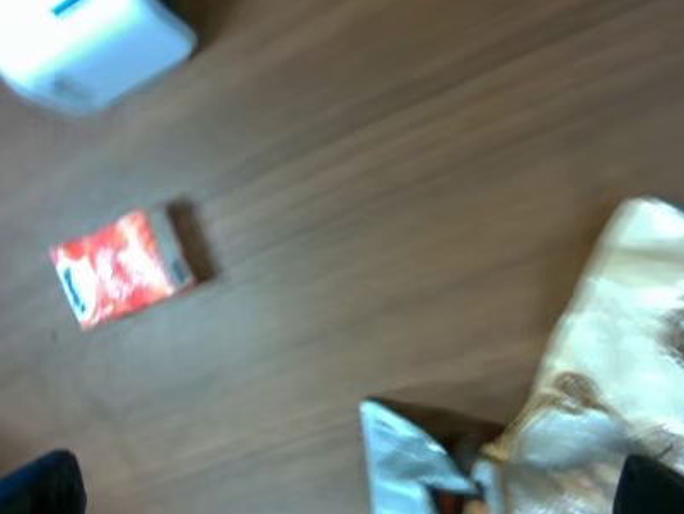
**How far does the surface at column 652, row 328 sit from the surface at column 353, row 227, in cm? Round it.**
Approximately 16 centimetres.

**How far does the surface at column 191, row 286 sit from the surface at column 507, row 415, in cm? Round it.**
Approximately 20 centimetres.

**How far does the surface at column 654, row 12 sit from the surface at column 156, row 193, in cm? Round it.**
Approximately 28 centimetres.

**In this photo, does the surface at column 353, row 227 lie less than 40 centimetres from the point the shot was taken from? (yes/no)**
Yes.

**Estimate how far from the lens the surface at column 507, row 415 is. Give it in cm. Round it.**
Approximately 31 centimetres.

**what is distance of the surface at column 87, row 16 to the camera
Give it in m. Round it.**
Approximately 0.26 metres.

